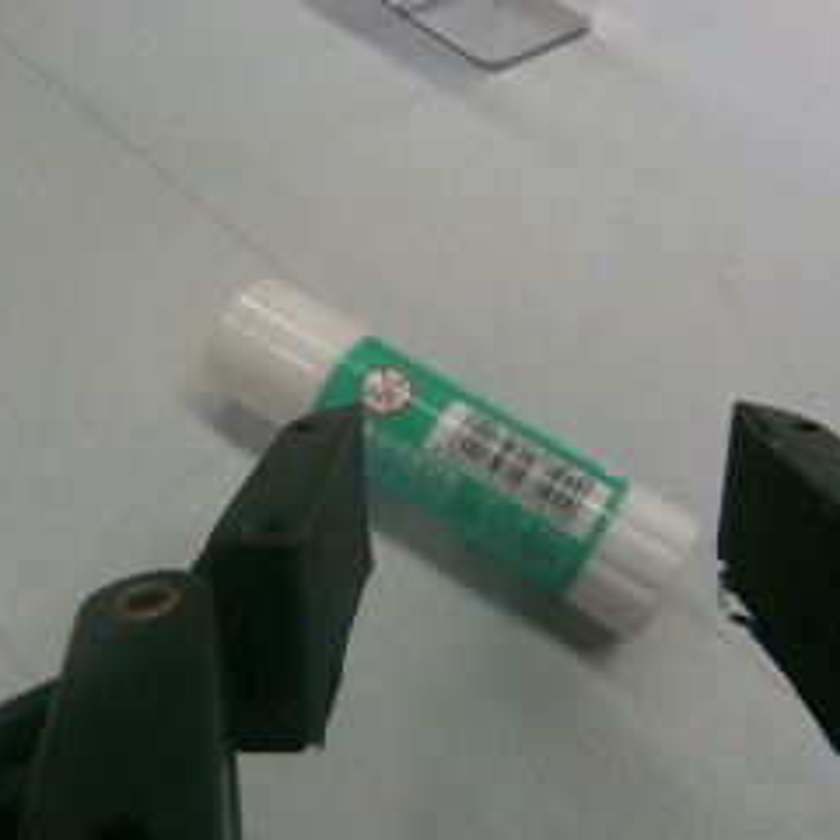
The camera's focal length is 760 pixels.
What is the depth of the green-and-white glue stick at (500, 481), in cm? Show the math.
Physical size ≈ 9.7 cm
Edges: (222, 311), (670, 585)
Size in pixels = √((670 − 222)² + (585 − 311)²) = 525 px
Depth = focal length × physical size ÷ size in pixels = 760 × 9.7 ÷ 525 = 14.0 cm
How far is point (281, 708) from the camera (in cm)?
7.3
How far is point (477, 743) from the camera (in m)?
0.130
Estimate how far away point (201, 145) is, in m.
0.212
